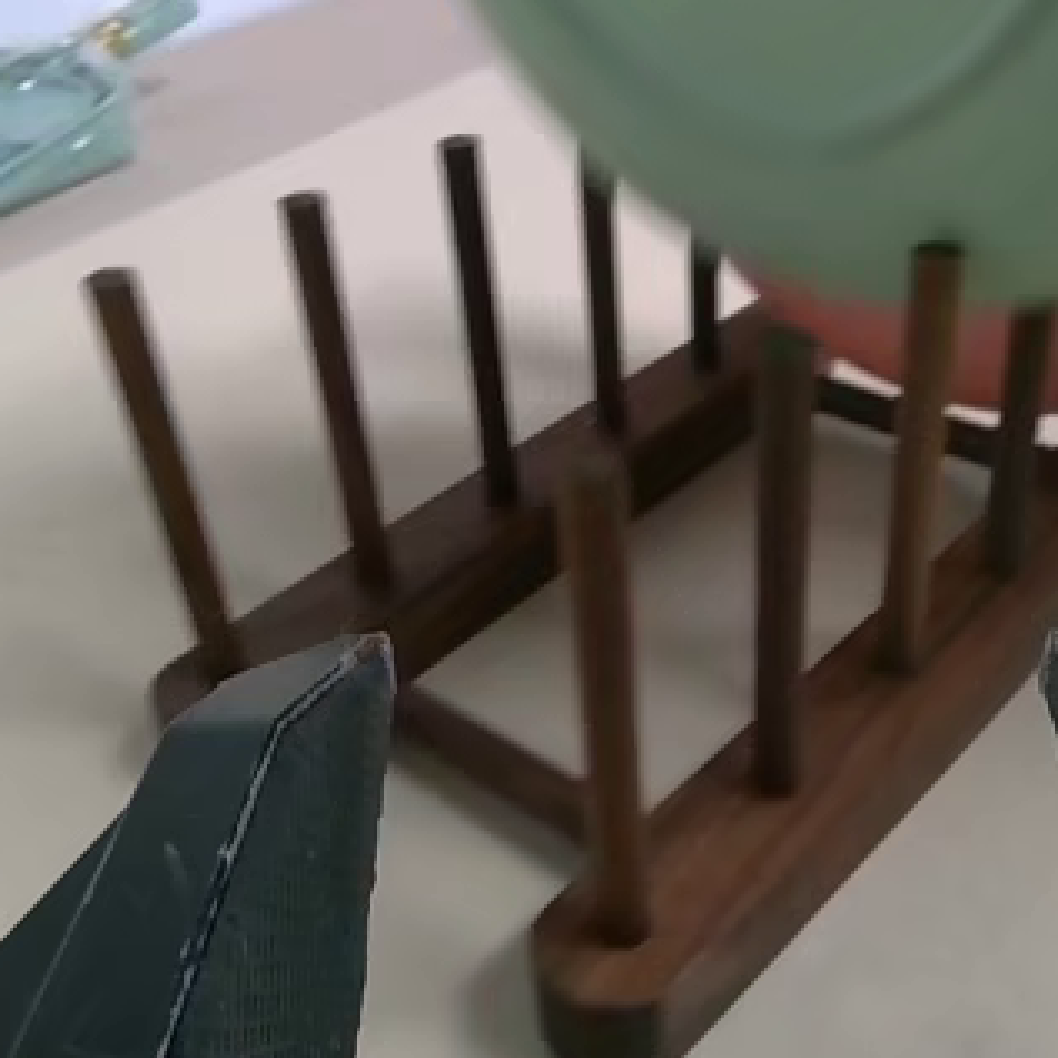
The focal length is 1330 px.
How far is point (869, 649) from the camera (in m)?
0.24
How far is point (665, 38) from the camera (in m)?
0.21
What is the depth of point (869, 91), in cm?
19.2
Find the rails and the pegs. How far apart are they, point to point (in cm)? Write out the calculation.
Rails: at (866, 762), depth ≈ 21.5 cm
Pegs: at (328, 392), depth ≈ 24.5 cm
Difference across the image ≈ 11.4 cm
Depth difference = 24.5 - 21.5 = 3.0 cm
Straight-line distance = sqrt(difference across the image^2 + depth difference^2) = sqrt(11.4^2 + 3.0^2) = 11.8 cm
